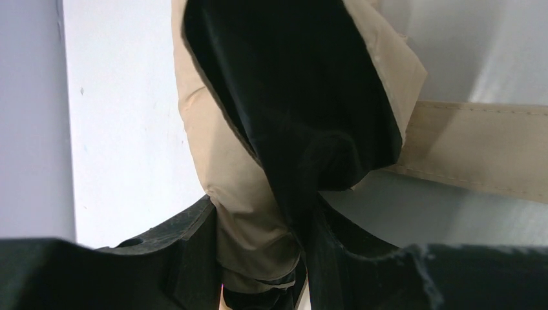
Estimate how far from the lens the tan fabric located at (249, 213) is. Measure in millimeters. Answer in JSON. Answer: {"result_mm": 106}
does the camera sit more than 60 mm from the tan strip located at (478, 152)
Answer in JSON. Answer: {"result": true}
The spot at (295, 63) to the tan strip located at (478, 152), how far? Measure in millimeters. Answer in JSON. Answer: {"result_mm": 76}
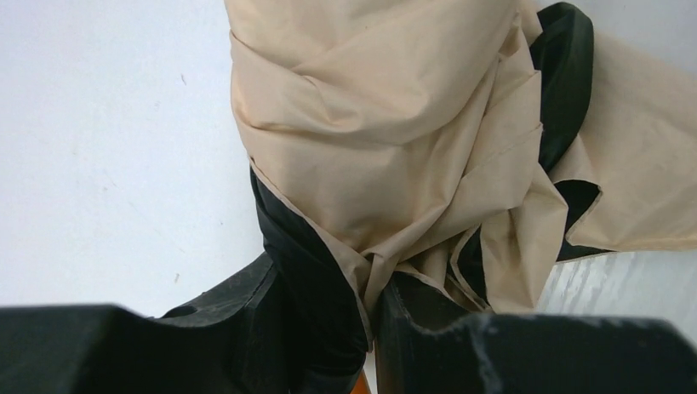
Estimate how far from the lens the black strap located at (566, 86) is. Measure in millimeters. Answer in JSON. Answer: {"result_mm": 112}
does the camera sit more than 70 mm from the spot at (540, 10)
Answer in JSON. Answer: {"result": true}
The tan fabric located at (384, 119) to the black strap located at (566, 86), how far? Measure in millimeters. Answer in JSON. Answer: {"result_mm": 66}
